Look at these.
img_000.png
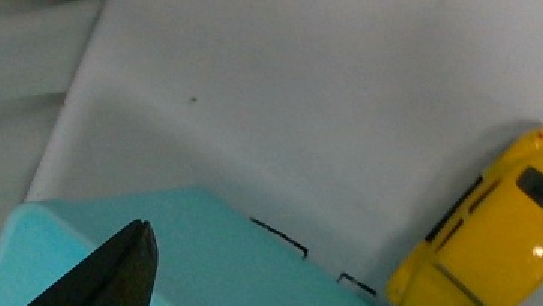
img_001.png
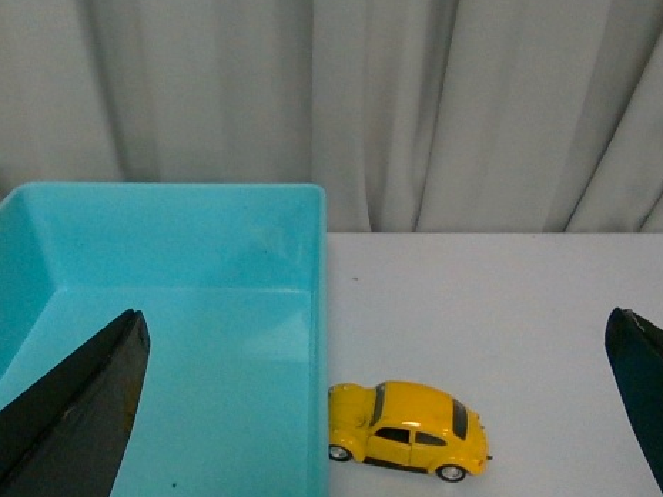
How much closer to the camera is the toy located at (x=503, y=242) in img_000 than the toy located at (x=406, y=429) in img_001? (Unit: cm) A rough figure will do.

12 cm

